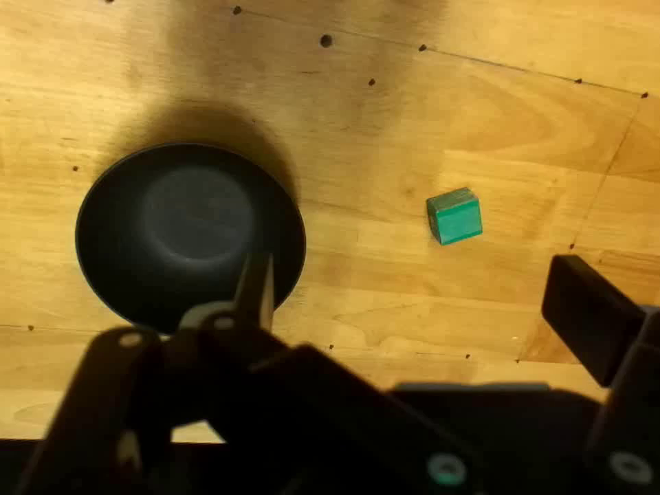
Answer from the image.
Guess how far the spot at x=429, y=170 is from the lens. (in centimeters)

44.3

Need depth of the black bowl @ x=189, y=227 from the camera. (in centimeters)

43.2

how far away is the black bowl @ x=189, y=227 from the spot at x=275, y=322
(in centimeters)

12.7

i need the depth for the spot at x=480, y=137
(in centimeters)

43.6

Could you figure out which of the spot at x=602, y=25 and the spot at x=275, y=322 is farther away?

spot at x=275, y=322

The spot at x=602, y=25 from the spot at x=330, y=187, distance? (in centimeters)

25.4

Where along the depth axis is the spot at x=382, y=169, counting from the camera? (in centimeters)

43.6

